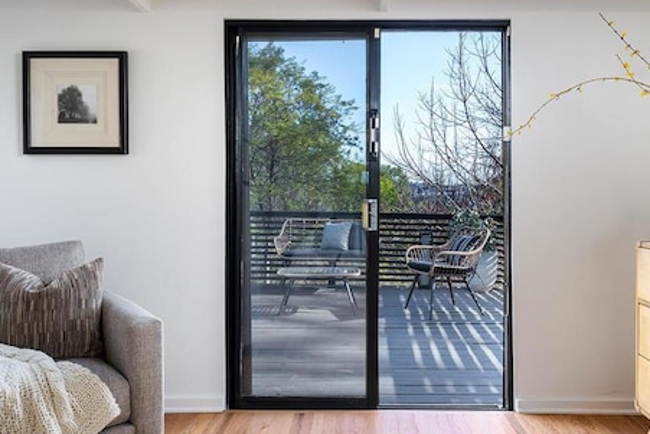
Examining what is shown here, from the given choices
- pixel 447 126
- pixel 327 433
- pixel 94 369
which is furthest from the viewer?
pixel 447 126

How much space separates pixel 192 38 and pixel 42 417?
6.50 feet

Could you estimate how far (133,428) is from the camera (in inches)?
78.6

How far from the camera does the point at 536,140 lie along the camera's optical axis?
9.14ft

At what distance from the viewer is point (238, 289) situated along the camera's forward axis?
2998 millimetres

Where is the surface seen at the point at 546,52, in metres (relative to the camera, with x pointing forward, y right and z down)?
(2.77, 1.21, -0.90)

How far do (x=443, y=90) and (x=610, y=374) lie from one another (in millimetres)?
2836

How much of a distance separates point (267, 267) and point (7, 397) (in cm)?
142

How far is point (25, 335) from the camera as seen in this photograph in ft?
7.22

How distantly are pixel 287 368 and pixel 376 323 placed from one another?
55cm

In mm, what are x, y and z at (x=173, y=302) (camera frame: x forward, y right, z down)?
(2985, -822, 462)

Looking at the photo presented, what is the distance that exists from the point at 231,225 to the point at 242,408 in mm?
998

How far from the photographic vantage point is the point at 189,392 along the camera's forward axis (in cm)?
298

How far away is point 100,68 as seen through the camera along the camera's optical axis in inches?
115

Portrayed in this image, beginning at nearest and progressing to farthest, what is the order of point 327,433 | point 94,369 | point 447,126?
point 94,369 → point 327,433 → point 447,126

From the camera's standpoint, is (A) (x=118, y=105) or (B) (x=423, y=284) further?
(B) (x=423, y=284)

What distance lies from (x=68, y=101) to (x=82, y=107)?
8cm

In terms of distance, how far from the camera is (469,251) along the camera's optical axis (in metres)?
4.77

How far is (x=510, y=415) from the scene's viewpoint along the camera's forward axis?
2.79 m

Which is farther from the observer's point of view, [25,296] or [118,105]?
[118,105]

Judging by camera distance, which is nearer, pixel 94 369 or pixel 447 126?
pixel 94 369

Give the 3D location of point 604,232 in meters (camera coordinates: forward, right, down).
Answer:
(2.78, 1.52, 0.09)

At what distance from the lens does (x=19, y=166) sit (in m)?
3.00
